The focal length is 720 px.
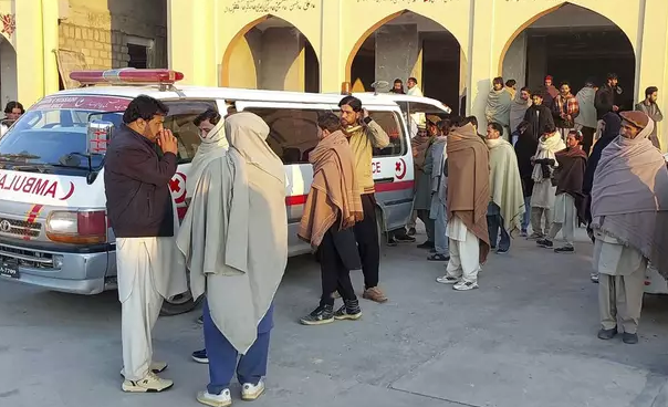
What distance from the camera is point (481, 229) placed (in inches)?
291

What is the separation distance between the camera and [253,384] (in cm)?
456

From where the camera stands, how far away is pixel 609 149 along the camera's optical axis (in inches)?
232

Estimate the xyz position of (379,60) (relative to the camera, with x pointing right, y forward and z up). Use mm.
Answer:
(1123, 17579, 3505)

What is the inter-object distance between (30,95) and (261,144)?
14.6 m

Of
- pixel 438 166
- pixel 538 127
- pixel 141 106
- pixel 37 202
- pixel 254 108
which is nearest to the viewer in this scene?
pixel 141 106

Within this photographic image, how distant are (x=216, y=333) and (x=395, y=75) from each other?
13670 mm

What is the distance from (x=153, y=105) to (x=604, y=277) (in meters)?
3.80

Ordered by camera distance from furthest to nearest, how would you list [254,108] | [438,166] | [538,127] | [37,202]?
[538,127] → [438,166] → [254,108] → [37,202]

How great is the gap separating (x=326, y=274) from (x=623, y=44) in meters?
17.6

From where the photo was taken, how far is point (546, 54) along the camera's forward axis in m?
20.9

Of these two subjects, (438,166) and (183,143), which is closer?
(183,143)

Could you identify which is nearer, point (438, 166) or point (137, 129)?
point (137, 129)

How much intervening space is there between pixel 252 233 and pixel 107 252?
1935mm

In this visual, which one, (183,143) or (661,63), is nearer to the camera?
(183,143)

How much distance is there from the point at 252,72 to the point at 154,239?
14922 millimetres

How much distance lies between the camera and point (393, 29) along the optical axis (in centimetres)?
1727

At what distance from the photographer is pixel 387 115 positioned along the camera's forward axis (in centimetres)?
905

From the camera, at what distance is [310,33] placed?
15.3 meters

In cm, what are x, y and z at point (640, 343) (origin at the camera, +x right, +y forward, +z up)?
(249, 582, -113)

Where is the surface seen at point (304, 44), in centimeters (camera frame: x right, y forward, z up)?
(-81, 1973, 436)

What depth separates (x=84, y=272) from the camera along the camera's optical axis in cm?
563

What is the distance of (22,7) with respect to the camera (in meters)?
17.0
